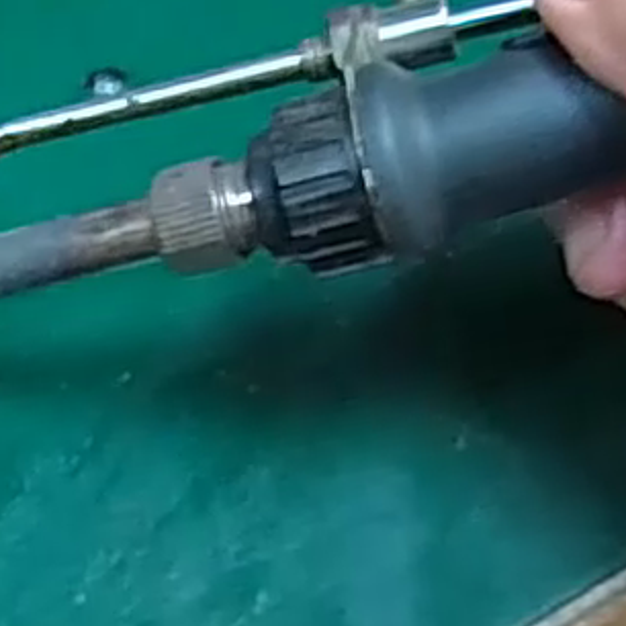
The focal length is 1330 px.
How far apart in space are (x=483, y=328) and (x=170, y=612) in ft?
0.203

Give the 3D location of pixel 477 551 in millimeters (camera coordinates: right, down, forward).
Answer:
(21, 31, 182)

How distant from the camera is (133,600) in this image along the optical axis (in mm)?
177

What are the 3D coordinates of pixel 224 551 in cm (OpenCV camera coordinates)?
(-1.2, 3.2, 18.2)

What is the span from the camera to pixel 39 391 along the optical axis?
0.193m

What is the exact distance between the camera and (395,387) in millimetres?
196

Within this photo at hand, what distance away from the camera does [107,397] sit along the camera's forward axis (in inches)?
7.60

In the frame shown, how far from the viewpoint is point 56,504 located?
0.604ft

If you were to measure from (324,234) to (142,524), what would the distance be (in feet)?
0.195

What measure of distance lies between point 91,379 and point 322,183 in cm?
6.7

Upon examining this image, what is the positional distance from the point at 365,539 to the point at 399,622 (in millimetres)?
12

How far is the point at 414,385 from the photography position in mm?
196

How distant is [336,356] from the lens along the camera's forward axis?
0.645 ft

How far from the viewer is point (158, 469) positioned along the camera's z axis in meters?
0.188

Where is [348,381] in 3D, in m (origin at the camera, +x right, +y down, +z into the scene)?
(0.005, 0.010, 0.196)

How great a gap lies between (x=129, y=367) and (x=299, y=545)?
3.6 cm

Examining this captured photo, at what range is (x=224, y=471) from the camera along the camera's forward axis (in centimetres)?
18.8
